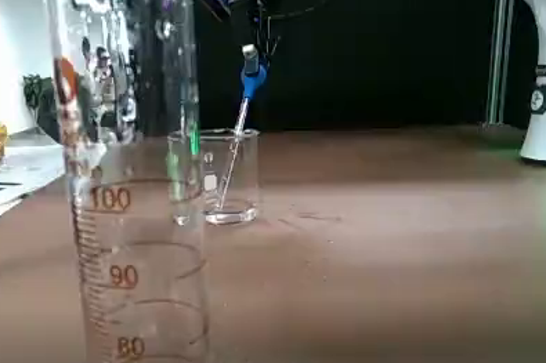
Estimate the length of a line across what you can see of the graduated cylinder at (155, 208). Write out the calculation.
Actual size ≈ 3.1 cm
Edge pixels: (72, 217), (205, 203)
Size in pixels = sqrt((205 - 72)^2 + (217 - 203)^2) = 134 px
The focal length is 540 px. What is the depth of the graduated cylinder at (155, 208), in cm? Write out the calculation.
Depth = focal length * actual size / size in pixels = 540 * 3.1 / 134 = 12.5 cm
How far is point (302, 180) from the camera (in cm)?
97.7
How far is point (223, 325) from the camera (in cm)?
44.4
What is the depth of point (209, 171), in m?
0.738
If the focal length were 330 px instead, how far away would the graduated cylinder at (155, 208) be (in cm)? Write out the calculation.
Depth = focal length * actual size / size in pixels = 330 * 3.1 / 134 = 7.6 cm
